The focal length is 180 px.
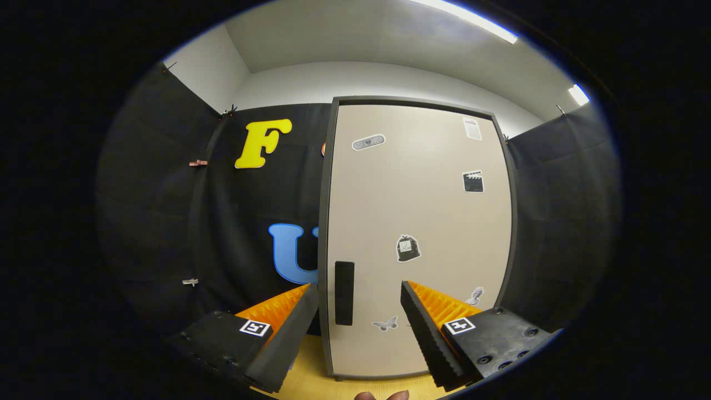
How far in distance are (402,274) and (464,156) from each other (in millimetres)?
279

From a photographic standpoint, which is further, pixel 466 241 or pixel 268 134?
pixel 268 134

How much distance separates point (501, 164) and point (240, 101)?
1.486 meters

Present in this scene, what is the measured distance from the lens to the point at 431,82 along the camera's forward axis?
0.913 m

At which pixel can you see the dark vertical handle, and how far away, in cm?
(344, 292), 29.5 cm

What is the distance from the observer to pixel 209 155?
71.0 centimetres

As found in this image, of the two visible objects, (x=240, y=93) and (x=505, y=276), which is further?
(x=240, y=93)

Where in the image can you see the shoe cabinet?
[416, 239]

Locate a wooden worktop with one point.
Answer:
(311, 383)

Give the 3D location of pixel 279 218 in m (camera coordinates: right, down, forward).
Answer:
(-0.329, 0.054, 0.710)

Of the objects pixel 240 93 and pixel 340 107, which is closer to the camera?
pixel 340 107

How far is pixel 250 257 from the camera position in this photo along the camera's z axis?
0.647 meters

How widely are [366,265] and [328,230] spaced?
0.311ft

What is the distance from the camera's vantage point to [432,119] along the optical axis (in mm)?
312

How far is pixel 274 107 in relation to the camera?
0.817m

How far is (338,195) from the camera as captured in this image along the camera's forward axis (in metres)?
0.311

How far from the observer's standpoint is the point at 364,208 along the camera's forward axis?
0.305 metres

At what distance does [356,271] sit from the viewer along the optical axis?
29.7cm

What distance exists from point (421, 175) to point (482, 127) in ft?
0.720

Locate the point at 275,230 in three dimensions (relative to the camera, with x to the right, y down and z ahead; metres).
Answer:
(-0.341, 0.109, 0.693)
